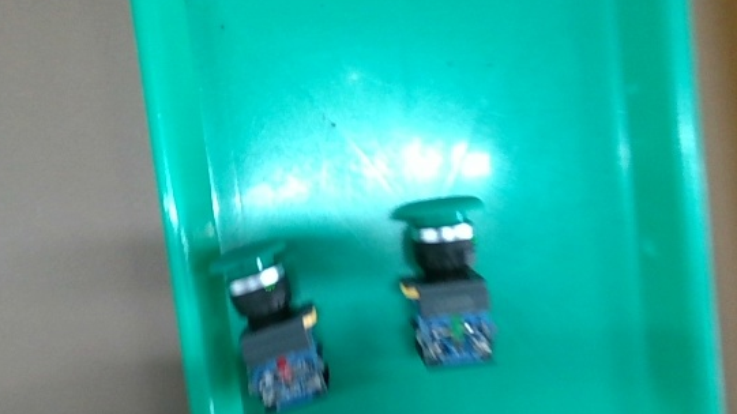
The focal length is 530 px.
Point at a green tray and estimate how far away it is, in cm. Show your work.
Position in the image: (343, 70)
Edges: (168, 254), (705, 207)
Apparent span = sqrt((705 - 168)**2 + (254 - 207)**2) = 539 px
Physical span ~ 25.1 cm
Distance = focal length * physical span / apparent span = 530 * 25.1 / 539 = 24.7 cm
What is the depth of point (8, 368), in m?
0.279
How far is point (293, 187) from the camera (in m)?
0.270
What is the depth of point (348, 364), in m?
0.276
